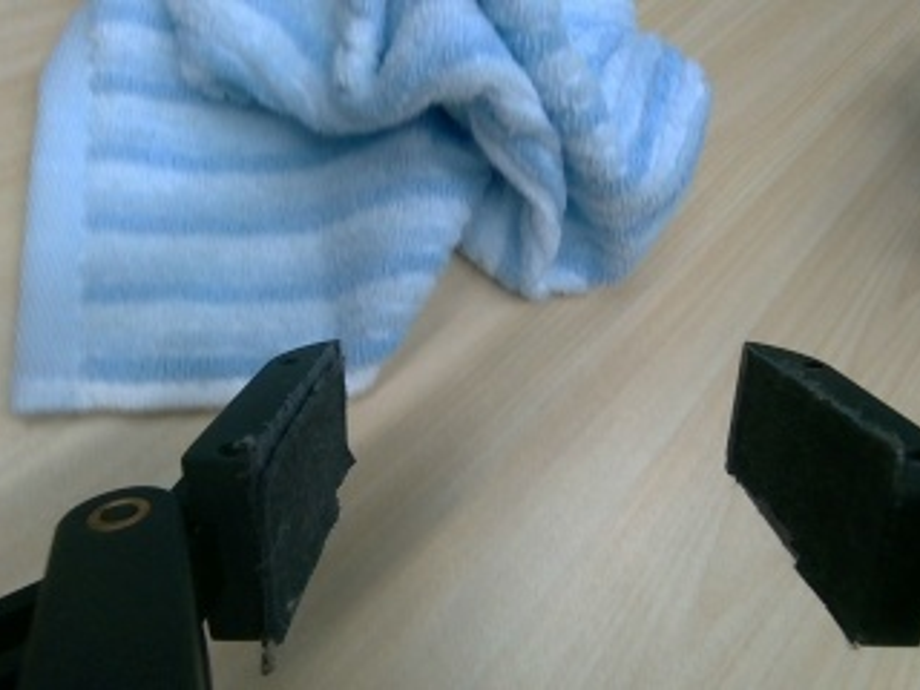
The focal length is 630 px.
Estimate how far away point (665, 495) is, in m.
0.174
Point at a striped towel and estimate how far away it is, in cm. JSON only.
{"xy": [352, 173], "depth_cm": 15.7}
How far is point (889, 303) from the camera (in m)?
0.239
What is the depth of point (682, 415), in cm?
18.6
